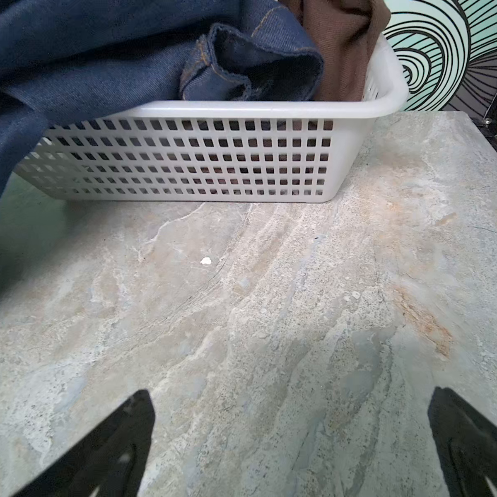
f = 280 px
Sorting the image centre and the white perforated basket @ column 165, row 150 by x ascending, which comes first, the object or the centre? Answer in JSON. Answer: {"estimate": "the object"}
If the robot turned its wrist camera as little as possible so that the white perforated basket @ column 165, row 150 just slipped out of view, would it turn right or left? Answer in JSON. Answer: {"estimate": "right"}
